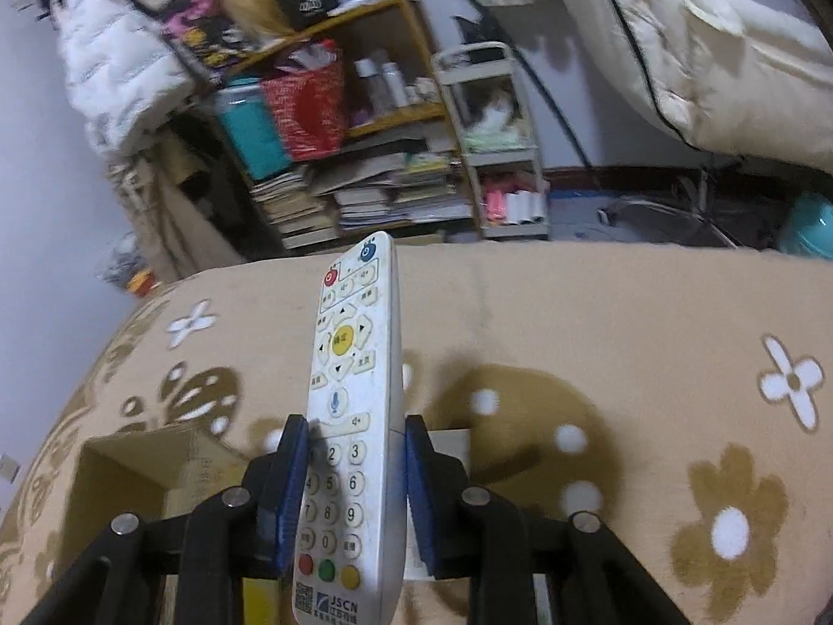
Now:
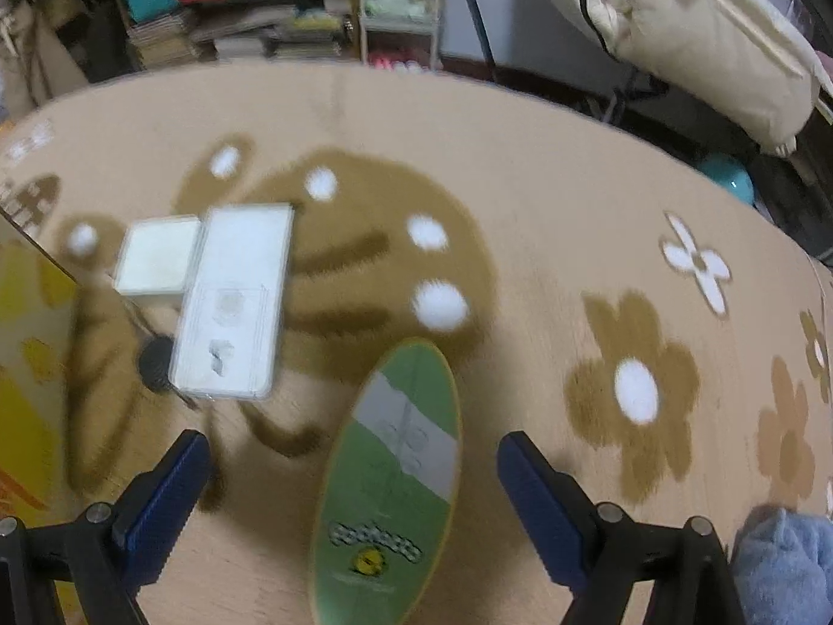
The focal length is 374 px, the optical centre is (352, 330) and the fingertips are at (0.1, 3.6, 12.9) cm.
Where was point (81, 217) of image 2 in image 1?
[272, 420]
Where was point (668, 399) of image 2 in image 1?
[758, 530]
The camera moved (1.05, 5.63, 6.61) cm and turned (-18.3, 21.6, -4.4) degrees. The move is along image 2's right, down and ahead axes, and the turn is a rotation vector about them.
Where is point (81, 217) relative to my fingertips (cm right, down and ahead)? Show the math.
Same point in image 1: (272, 420)
Lens distortion: too large to triangulate
Depth ≈ 21.9 cm
Right of the camera ≈ -20.6 cm
Down from the camera ≈ -8.6 cm
Offset = (right, down, depth) − fingertips = (-20.6, -8.6, 21.9) − (0.1, 3.6, 12.9) = (-20.7, -12.2, 9.0) cm
If I closed now, would that point be between the fingertips? no
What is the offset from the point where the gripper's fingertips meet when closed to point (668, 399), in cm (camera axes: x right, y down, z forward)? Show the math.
Same point in image 1: (758, 530)
Lens distortion: too large to triangulate
Depth ≈ 15.3 cm
Right of the camera ≈ 18.0 cm
Down from the camera ≈ 3.9 cm
Offset = (right, down, depth) − fingertips = (18.0, 3.9, 15.3) − (0.1, 3.6, 12.9) = (17.9, 0.3, 2.4) cm
If I closed now, would that point be between the fingertips? no
